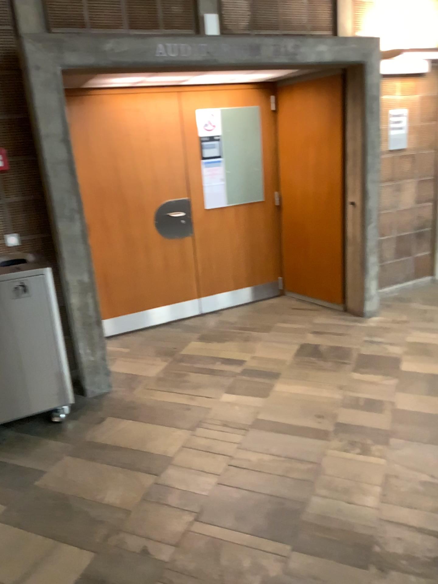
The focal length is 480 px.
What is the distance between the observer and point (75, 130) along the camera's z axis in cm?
380

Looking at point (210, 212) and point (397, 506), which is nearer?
point (397, 506)

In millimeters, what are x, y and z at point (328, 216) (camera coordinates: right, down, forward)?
(990, -617, 4312)

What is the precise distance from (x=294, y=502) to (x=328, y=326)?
2173mm

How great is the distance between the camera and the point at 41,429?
116 inches

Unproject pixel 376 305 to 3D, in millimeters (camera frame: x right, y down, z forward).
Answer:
(1461, 185, 4438)

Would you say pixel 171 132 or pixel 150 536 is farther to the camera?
pixel 171 132

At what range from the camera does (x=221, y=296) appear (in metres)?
4.82

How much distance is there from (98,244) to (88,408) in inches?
61.3

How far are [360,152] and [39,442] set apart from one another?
125 inches

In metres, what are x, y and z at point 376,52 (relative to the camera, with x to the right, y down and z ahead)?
(1.25, -1.83, 3.79)

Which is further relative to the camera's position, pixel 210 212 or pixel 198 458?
pixel 210 212

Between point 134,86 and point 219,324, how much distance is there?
2161 mm

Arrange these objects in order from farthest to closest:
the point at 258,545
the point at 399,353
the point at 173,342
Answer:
the point at 173,342 → the point at 399,353 → the point at 258,545

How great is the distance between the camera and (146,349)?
4.01 meters

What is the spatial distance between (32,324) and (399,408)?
220 centimetres

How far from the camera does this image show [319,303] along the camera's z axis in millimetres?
4656

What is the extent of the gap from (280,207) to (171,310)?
1.49 metres

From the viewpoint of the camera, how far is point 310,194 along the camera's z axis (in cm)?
442

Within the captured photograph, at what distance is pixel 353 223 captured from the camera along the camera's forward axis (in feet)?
13.6

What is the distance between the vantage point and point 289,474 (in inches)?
93.0

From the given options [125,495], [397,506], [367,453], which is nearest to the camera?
[397,506]

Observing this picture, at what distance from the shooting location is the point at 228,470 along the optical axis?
8.00 feet
